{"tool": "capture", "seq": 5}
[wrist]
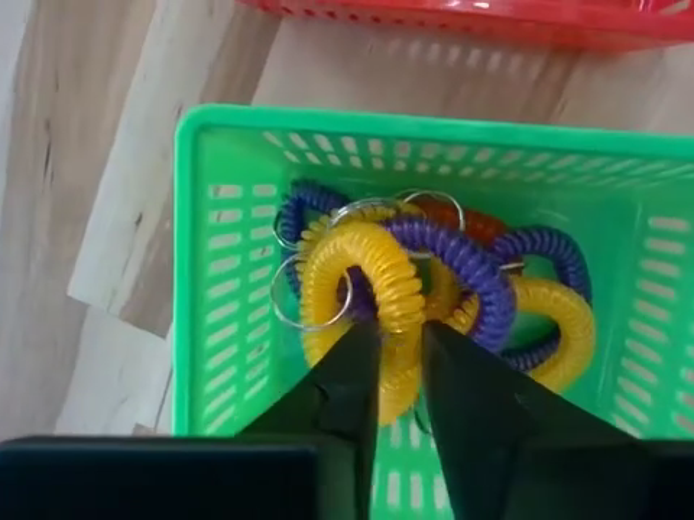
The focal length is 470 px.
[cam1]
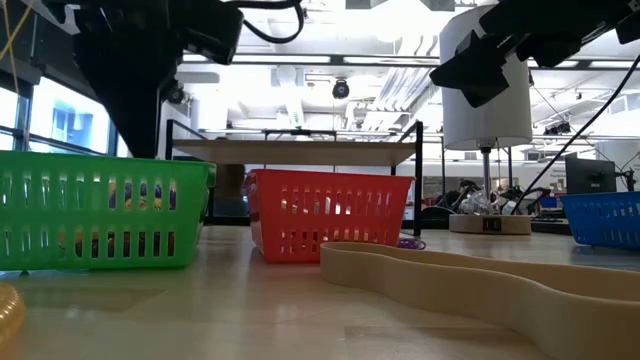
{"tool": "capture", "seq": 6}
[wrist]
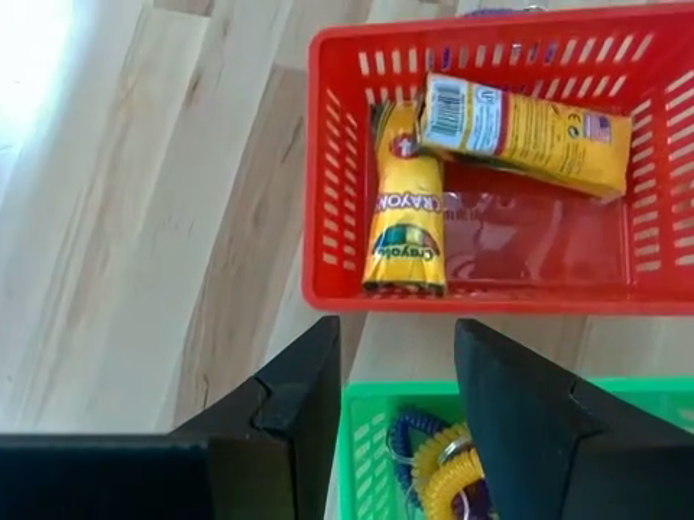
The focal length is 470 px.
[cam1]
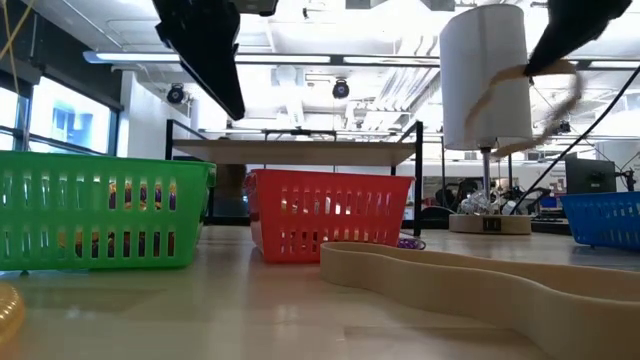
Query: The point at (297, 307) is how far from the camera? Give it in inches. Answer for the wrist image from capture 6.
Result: 9.2
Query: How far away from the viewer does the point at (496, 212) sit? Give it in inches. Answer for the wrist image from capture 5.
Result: 6.3
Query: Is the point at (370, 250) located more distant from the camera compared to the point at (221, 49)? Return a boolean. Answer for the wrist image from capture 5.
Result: false
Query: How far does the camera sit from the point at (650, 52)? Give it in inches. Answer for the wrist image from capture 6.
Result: 7.3
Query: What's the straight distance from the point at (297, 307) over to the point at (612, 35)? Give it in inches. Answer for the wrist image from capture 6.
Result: 7.0
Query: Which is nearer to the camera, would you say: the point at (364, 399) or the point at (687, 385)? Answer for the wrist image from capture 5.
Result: point at (364, 399)
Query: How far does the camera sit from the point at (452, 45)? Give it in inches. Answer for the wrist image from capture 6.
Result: 7.5
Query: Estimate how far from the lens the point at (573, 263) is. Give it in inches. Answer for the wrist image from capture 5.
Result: 5.8
